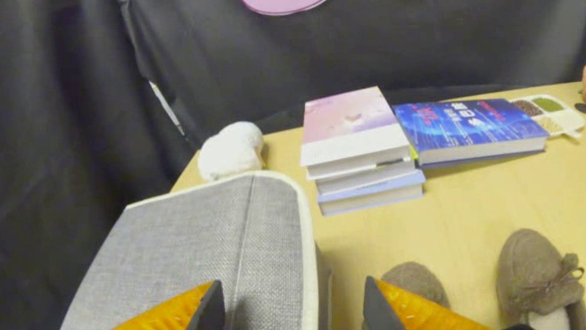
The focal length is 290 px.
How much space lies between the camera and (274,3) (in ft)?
2.194

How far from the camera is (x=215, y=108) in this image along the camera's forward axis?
2.903ft

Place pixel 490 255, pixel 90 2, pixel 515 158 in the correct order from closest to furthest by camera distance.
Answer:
pixel 490 255 → pixel 515 158 → pixel 90 2

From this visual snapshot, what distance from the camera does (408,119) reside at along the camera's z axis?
491mm

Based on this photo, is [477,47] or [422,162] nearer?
[422,162]

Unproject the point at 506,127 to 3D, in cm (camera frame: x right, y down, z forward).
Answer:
(37.4, -7.8, 41.3)

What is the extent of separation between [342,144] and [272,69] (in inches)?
18.83

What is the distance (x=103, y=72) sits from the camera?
0.637 metres

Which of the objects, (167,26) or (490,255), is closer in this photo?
(490,255)

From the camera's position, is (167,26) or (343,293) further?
(167,26)

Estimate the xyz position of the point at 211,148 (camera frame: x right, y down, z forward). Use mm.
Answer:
(-160, -38, 561)

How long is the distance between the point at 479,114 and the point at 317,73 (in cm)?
47.0

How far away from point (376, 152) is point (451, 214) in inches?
5.90

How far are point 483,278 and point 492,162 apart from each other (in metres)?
0.244

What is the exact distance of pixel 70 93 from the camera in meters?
0.535

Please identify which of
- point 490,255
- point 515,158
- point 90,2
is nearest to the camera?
point 490,255

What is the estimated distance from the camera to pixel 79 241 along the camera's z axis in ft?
1.681

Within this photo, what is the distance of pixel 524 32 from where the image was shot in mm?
563

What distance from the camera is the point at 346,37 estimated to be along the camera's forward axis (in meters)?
0.712

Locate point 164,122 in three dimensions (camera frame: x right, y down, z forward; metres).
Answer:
(-0.407, -0.156, 0.859)

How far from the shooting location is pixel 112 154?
0.678 m

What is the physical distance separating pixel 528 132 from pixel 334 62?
54.4 cm

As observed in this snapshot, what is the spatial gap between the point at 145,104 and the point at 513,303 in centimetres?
95.9
